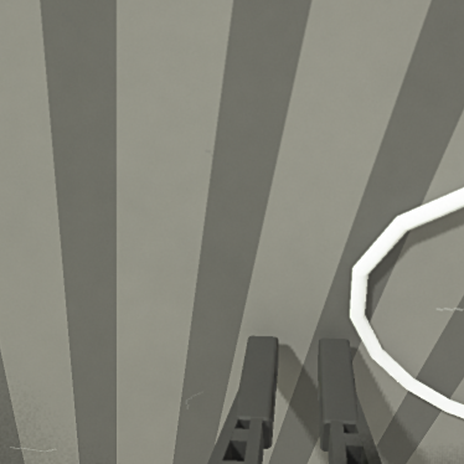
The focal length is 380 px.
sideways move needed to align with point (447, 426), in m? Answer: Best guess: 0.052 m to the right.
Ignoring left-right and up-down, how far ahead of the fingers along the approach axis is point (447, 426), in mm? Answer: Close to 5 mm.
